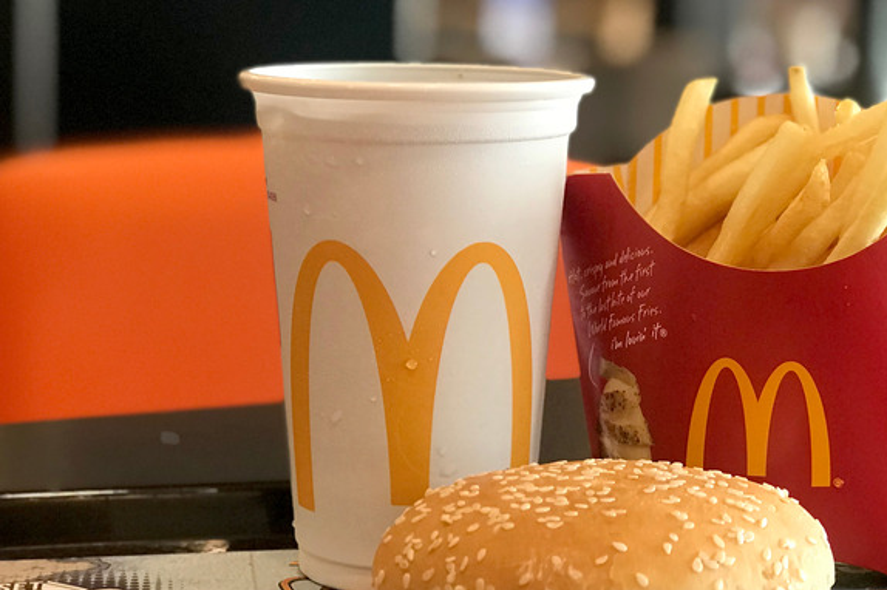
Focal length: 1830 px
I'd like the distance from the camera to the sesame seed bun @ (603,553). Measure in centimeters. Leave out the unit.
39.8
camera to the white paper soda cup distance pls
Measure in centimeters. Leave out the unit.
44.8
